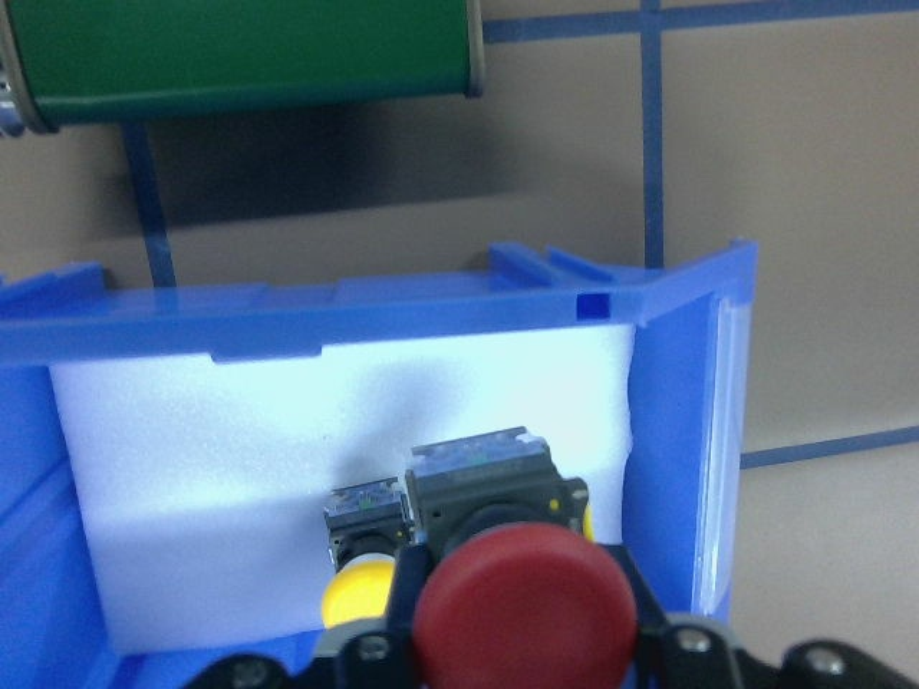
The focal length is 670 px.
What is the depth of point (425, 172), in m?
0.312
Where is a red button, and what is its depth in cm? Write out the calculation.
Location: (523, 594)
Edges: (417, 605), (635, 605)
Size in the image = 635 − 417 = 218 px
Actual size ≈ 4.0 cm
Distance from the camera = focal length × actual size ÷ size in the image = 670 × 4.0 ÷ 218 = 12.3 cm
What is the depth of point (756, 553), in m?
0.390
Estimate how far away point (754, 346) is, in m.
0.357
